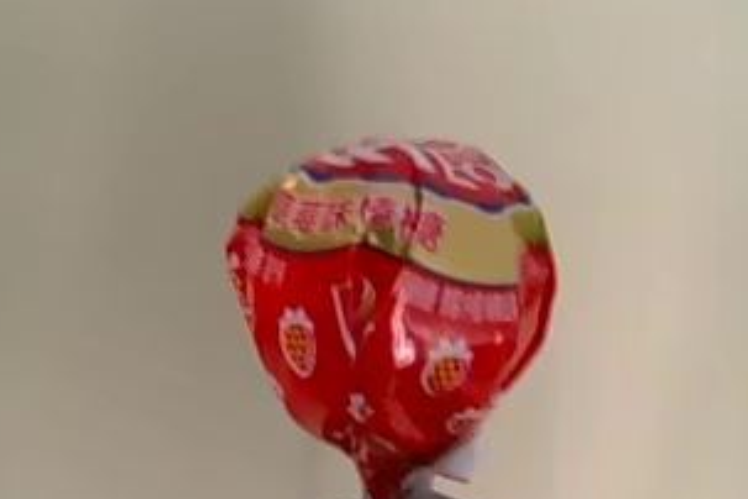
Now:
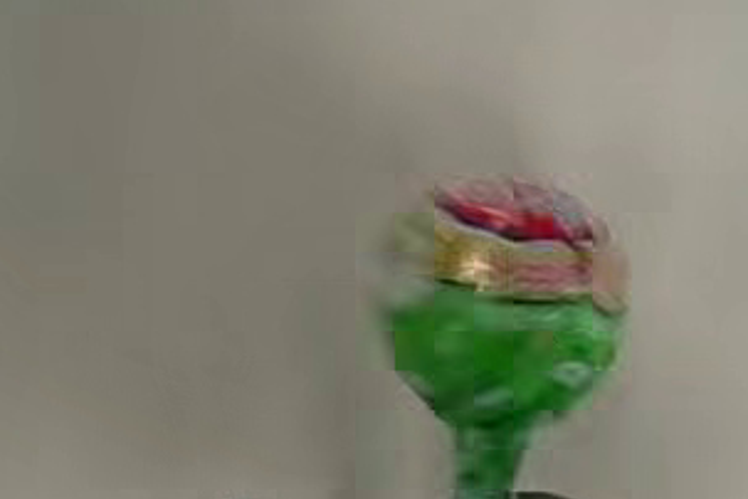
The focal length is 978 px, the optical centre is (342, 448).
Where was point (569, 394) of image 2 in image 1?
moved
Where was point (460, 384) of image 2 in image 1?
moved
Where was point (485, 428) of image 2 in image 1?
moved
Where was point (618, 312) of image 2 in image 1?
moved
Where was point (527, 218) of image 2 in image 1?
moved
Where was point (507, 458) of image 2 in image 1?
on the gripper
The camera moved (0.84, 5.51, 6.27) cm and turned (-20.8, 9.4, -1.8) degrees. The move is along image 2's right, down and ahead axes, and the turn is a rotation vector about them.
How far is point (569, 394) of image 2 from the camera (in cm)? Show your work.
In image 1: it moved, so can't triangulate
Estimated depth ≈ 9.7 cm
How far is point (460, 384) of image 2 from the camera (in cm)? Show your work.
In image 1: it moved, so can't triangulate
Estimated depth ≈ 9.6 cm
